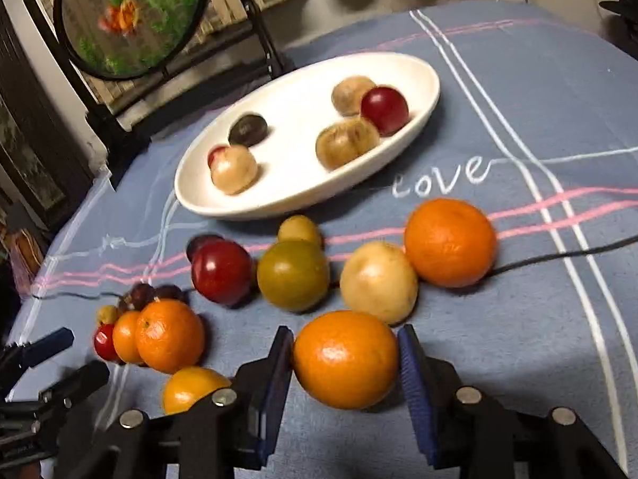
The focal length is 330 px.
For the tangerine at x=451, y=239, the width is 42 millimeters.
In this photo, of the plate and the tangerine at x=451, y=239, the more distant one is the plate.
